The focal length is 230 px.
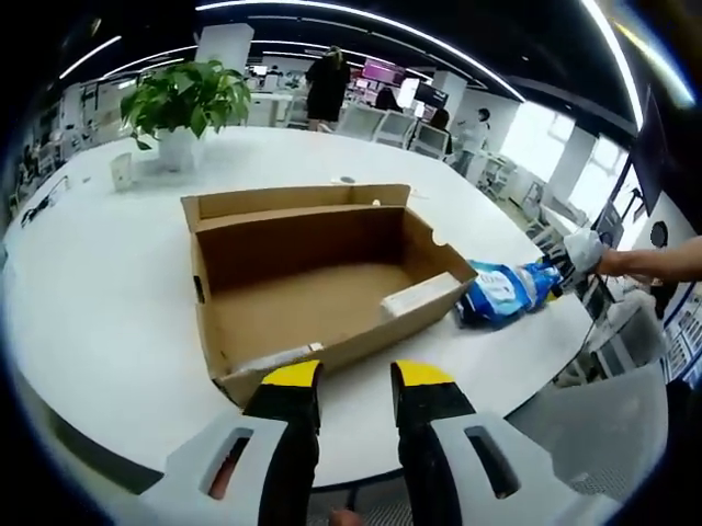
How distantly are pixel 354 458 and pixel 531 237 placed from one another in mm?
2495

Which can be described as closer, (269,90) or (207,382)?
(207,382)

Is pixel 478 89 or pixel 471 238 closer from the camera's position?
pixel 471 238

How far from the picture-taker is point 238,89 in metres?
0.418

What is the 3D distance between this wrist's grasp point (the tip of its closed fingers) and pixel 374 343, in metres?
0.093

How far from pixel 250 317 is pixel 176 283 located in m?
0.121

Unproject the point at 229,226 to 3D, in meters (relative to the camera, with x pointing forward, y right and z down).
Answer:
(0.209, -0.133, -0.035)

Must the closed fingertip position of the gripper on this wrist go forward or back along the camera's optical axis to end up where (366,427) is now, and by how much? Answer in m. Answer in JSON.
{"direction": "forward", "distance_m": 0.056}

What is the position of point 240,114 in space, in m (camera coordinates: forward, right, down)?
(0.463, -0.314, -0.387)

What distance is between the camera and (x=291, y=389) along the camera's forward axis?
84 mm

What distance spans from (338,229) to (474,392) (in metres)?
0.276

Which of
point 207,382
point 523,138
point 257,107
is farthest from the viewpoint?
point 523,138

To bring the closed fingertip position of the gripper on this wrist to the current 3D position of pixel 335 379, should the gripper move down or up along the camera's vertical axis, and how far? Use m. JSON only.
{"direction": "down", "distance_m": 0.070}

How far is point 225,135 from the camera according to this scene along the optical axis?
2.353 ft

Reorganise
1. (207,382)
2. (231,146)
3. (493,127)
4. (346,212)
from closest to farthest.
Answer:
(207,382)
(346,212)
(231,146)
(493,127)

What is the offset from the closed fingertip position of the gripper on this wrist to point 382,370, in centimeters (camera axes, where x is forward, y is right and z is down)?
(10.8, 2.7, 7.0)

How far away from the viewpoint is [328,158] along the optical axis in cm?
69.4

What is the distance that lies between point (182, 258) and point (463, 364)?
412 millimetres

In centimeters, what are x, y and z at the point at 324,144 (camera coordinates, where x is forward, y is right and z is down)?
(82.8, -14.0, -46.2)

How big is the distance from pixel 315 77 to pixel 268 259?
9.079 feet

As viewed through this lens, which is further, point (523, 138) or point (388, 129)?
point (523, 138)

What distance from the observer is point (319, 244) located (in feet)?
0.981

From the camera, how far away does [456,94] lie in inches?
183.52

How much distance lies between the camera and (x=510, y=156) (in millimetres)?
4180

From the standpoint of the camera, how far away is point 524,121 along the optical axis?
3.671m

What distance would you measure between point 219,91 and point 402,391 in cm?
66.4

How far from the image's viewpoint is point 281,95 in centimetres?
250.2
